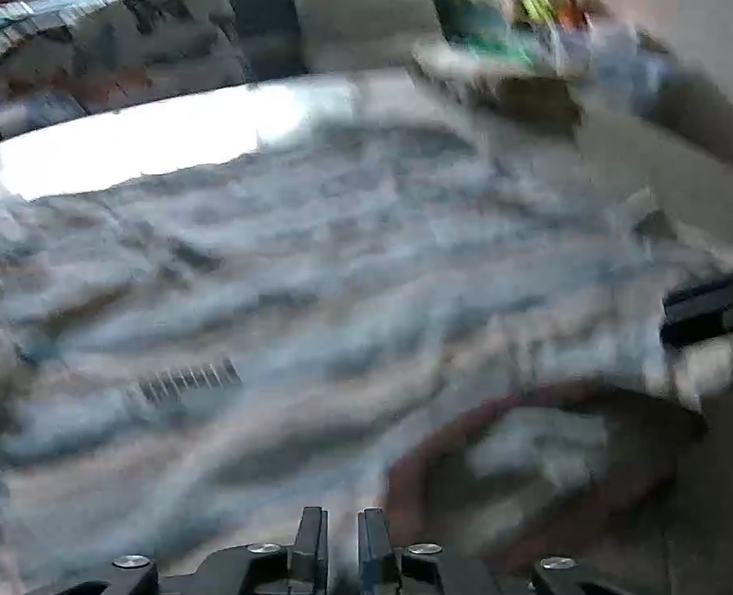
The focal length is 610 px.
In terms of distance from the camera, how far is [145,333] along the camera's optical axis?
303 millimetres

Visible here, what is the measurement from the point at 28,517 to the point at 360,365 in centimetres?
16.3

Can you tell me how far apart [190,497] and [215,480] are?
0.041 feet

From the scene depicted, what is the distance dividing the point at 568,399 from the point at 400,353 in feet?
0.272

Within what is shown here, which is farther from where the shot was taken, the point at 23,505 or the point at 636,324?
the point at 636,324

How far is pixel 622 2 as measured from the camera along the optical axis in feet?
6.169

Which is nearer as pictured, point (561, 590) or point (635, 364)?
point (561, 590)

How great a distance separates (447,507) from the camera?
0.712 ft

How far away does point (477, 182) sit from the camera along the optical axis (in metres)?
0.471

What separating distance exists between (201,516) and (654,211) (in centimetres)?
40.7

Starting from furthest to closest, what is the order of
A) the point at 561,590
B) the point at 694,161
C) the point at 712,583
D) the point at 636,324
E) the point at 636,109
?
the point at 636,109, the point at 694,161, the point at 636,324, the point at 712,583, the point at 561,590

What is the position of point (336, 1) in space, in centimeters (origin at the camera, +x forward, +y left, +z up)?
(205.1, 10.1, 109.7)

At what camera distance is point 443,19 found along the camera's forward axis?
2.355 m

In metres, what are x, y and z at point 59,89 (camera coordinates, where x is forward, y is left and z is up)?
(1.619, 0.923, 0.665)

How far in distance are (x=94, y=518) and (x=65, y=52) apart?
6.055ft

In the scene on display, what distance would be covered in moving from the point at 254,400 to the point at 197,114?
0.454 metres

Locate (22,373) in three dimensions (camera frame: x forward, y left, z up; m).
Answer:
(0.259, 0.166, -0.033)

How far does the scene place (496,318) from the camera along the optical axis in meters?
0.322

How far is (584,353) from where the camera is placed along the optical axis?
0.303 metres

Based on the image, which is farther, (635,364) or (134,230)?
(134,230)

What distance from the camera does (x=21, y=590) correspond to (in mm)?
166

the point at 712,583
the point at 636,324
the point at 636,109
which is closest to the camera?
the point at 712,583

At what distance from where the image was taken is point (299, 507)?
21.2 centimetres
